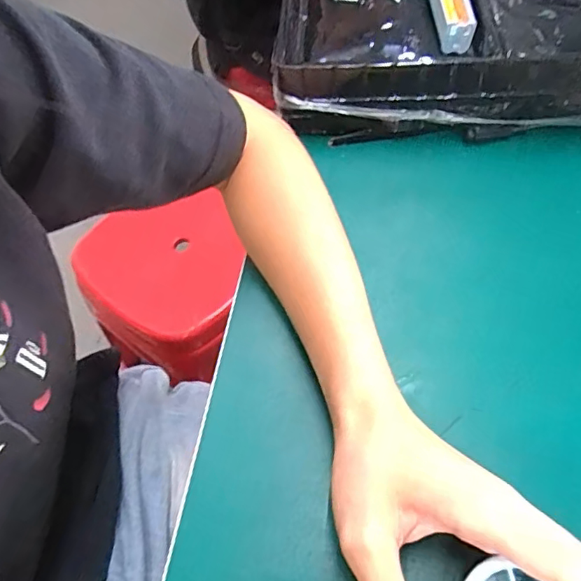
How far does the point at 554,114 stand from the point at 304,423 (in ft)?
1.113

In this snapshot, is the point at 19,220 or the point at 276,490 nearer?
the point at 19,220

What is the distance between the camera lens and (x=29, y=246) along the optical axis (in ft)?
0.986

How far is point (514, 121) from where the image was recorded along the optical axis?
0.443m

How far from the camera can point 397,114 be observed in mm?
446

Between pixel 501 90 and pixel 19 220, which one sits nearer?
pixel 19 220

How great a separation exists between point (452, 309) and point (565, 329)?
82mm

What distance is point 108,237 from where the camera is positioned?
32.17 inches

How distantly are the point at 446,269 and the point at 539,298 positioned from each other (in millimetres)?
72

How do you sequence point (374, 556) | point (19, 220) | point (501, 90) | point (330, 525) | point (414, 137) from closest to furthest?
point (374, 556) < point (19, 220) < point (330, 525) < point (501, 90) < point (414, 137)

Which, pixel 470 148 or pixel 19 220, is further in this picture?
pixel 470 148

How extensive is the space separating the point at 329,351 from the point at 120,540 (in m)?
0.291

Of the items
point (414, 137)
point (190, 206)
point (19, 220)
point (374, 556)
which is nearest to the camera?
point (374, 556)

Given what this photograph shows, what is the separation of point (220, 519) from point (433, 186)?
1.010 feet

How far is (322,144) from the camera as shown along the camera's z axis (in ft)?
1.536

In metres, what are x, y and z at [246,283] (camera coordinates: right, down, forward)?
(-0.030, -0.006, 0.396)

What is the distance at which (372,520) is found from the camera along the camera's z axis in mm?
249

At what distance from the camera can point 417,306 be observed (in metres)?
0.390

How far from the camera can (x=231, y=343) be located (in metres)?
0.380

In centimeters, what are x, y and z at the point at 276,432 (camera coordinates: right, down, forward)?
(-0.7, 9.0, 34.5)

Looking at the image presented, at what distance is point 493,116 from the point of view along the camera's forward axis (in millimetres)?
439

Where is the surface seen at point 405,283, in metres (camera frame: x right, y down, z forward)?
(0.091, -0.005, 0.403)

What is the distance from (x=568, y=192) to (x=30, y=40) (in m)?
0.389
